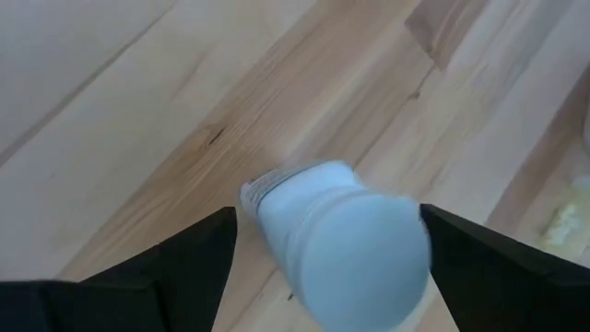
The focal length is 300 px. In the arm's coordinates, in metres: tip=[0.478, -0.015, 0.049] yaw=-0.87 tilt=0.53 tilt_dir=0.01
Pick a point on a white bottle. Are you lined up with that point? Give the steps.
White bottle: at (347, 236)
Where the gripper would land: (328, 219)
Gap right in the image ≈ -0.011 m (measured in the arm's xy plane; from this camera angle, the point appears right of the landing spot)
Gap up in the image ≈ 0.000 m
Image right, in the arm's axes = (cos(yaw), sin(yaw)) = (cos(-0.87), sin(-0.87)) = (0.645, -0.764)
Image up, in the arm's axes = (-sin(yaw), cos(yaw)) = (0.764, 0.645)
Move = gap right * image right + gap up * image up = -0.011 * (0.645, -0.764) + 0.000 * (0.764, 0.645) = (-0.007, 0.008) m
Target = tip + move = (0.478, -0.015) + (-0.007, 0.008) = (0.471, -0.007) m
Distance to move = sqrt((-0.007)^2 + 0.008^2) = 0.011 m
Lined up (within 0.02 m)? 0.011 < 0.02, so yes
